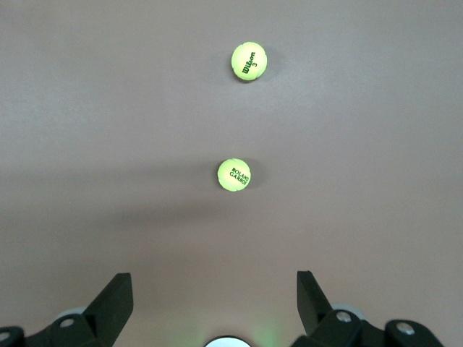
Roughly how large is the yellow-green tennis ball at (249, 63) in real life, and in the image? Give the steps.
Real span ≈ 6.8 cm
Opposite edges: (249, 42), (249, 80)
Apparent span = 80 − 42 = 38 px
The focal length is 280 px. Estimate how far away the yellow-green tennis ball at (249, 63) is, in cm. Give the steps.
Depth = focal length × real span ÷ apparent span = 280 × 6.8 ÷ 38 = 50.1 cm
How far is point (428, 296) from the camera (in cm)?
67.5
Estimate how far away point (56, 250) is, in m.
0.665
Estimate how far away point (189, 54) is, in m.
0.573
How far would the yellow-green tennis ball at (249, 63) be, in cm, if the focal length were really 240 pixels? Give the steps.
Depth = focal length × real span ÷ apparent span = 240 × 6.8 ÷ 38 = 42.9 cm
